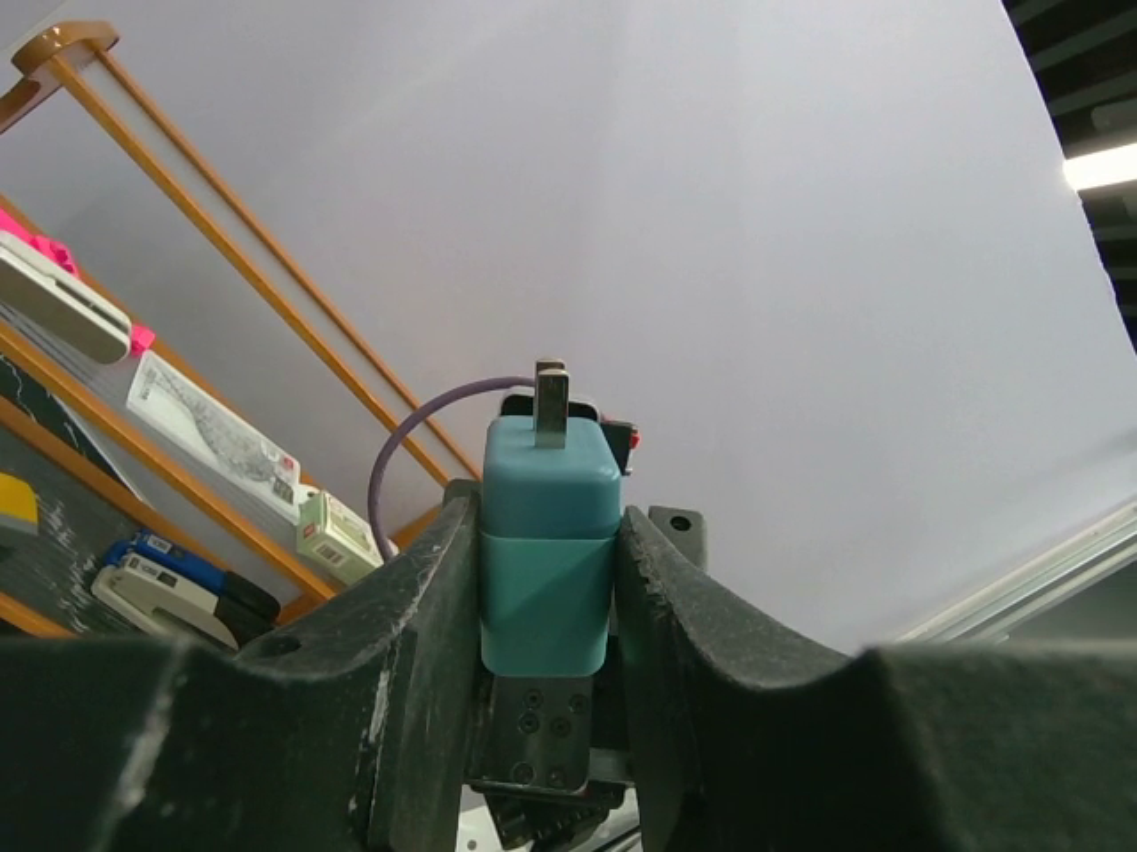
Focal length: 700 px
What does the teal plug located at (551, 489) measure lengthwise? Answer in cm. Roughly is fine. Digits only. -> 6
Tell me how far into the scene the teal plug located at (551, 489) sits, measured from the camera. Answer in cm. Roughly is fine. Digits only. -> 13
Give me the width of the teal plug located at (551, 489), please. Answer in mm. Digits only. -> 26
